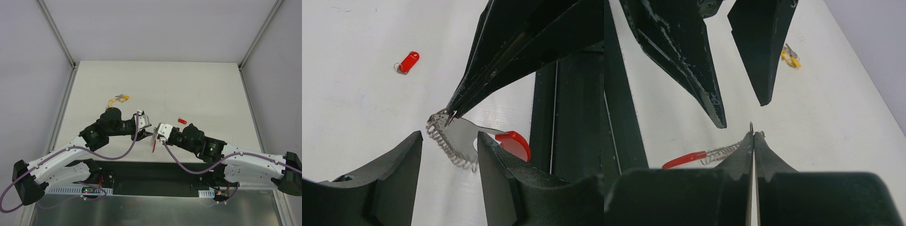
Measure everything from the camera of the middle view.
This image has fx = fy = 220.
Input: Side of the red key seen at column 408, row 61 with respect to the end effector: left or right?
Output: Left
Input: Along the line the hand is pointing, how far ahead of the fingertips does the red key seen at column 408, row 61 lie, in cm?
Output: 25.3 cm
